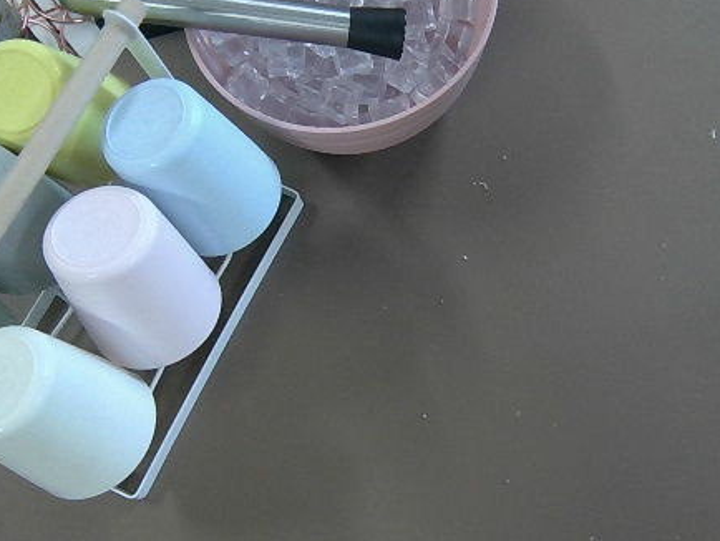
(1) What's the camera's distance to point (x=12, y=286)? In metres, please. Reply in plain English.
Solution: The camera sees point (x=12, y=286) at a depth of 0.458 m.
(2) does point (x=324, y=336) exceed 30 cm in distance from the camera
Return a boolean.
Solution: true
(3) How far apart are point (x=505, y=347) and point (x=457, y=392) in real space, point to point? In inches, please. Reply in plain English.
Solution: The Euclidean distance from point (x=505, y=347) to point (x=457, y=392) measures 1.7 in.
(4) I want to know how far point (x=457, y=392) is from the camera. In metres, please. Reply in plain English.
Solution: Measured from the camera, point (x=457, y=392) is 0.496 m away.
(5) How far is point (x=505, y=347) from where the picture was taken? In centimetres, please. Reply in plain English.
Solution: Along the camera's viewing axis, point (x=505, y=347) is 50.1 cm out.
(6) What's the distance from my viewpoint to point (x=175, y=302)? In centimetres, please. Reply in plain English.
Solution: Point (x=175, y=302) appears at a camera distance of 41.1 cm.
